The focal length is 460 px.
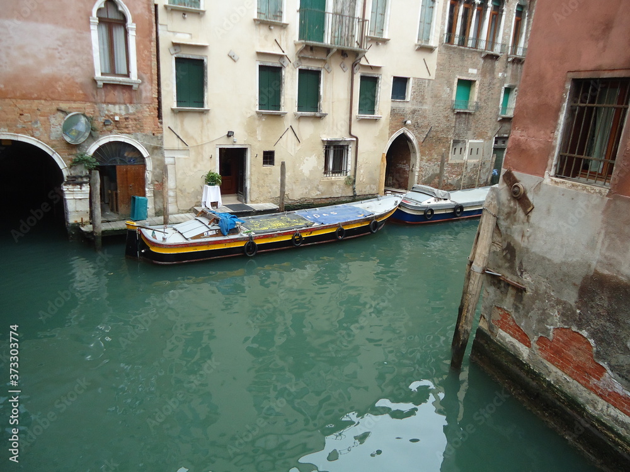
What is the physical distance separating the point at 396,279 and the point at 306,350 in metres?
3.76

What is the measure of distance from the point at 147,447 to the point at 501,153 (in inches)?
713

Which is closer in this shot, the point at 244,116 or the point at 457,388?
the point at 457,388

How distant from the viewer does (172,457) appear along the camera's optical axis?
5.20 meters

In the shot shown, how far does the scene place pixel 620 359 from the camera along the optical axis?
4672 mm

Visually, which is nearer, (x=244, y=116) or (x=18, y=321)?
(x=18, y=321)

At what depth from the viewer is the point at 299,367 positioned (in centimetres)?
692

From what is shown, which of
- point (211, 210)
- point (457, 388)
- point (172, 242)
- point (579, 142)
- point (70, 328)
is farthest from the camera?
point (211, 210)

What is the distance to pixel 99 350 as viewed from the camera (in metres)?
7.13

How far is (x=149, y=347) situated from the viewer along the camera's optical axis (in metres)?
7.31

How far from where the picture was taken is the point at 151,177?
12.2 metres

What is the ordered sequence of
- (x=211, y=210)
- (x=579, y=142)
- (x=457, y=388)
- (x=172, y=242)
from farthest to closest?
(x=211, y=210) → (x=172, y=242) → (x=457, y=388) → (x=579, y=142)

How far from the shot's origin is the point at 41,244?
11.1m

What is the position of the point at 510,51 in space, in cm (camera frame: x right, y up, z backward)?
(745, 702, -1742)

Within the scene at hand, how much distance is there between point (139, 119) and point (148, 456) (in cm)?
883

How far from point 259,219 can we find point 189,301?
368cm

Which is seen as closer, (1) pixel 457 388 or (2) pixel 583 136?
(2) pixel 583 136

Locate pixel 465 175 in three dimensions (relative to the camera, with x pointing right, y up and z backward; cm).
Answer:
(603, 243, -1828)

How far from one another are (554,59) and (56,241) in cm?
1116

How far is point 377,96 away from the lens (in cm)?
1509

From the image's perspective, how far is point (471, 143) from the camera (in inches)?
704

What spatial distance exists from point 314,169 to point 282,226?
3606 millimetres

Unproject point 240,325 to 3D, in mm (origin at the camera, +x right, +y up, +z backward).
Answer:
(-1308, -1586, -8086)
